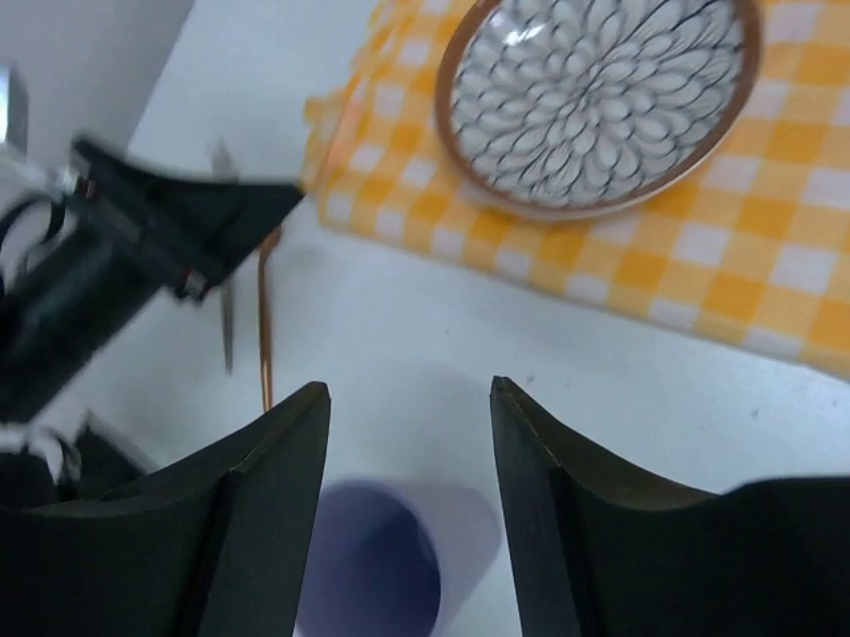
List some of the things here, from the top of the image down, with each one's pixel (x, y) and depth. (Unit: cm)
- patterned bowl: [551, 109], 36.8 cm
- brown utensil: [274, 238], 46.5 cm
- yellow checkered cloth: [751, 250], 29.3 cm
- purple cup: [385, 559], 31.8 cm

